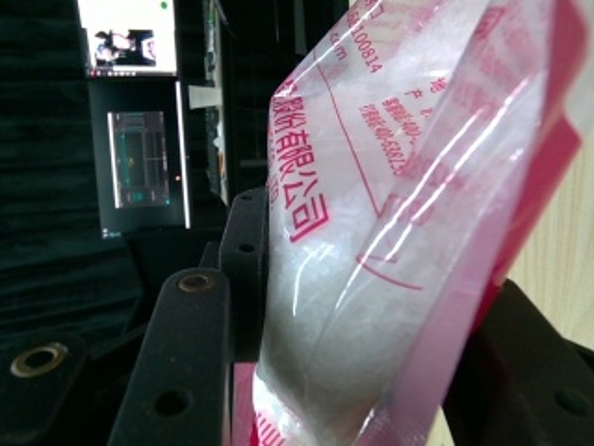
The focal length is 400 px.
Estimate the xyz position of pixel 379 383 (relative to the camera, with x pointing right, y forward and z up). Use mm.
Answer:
(13, 63, -25)

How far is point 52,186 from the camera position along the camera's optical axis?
2.083 m

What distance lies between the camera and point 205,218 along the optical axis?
1.828 metres

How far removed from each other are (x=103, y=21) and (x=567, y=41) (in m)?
1.900

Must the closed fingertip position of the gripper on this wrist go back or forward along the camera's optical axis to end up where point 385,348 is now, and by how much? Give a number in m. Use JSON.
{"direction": "back", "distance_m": 0.050}

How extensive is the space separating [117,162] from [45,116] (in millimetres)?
660

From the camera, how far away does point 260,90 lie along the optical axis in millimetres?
2012

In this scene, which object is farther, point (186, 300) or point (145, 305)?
point (145, 305)

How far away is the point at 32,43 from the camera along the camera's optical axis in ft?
6.438

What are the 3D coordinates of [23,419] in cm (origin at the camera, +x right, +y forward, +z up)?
(-3.2, 4.6, -2.3)

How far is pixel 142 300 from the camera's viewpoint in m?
2.149

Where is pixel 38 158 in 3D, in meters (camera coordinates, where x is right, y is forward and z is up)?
(-1.339, 2.051, 0.331)

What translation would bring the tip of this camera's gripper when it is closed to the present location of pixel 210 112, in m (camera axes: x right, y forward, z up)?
(-0.340, 1.430, 0.426)

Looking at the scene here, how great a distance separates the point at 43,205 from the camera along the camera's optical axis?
6.862ft

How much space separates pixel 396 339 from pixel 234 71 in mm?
1271

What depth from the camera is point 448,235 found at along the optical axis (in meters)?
0.056

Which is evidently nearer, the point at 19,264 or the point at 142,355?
the point at 142,355

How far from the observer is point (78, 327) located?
2221mm

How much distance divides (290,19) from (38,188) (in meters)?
1.607

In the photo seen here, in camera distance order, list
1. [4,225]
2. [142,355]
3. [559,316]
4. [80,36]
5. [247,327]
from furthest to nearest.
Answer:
1. [4,225]
2. [80,36]
3. [559,316]
4. [247,327]
5. [142,355]

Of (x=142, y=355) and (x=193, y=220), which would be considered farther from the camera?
(x=193, y=220)

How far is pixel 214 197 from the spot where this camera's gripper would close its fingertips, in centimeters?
173.9

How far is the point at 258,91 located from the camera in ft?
6.598

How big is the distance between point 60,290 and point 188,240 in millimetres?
858

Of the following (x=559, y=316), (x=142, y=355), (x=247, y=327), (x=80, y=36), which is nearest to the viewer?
(x=142, y=355)

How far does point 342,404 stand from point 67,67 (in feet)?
7.876

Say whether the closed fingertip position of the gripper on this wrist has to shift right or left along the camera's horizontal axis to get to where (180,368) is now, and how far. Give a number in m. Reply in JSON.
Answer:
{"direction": "left", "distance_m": 0.024}
